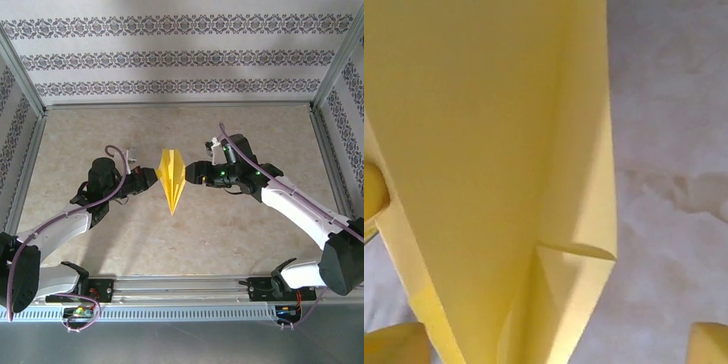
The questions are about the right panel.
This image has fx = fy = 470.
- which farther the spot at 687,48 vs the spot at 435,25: spot at 687,48
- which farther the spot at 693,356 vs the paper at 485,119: paper at 485,119
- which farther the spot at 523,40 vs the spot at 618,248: spot at 618,248
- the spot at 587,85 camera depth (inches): 4.9
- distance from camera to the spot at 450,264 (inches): 5.6
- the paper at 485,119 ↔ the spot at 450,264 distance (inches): 1.8
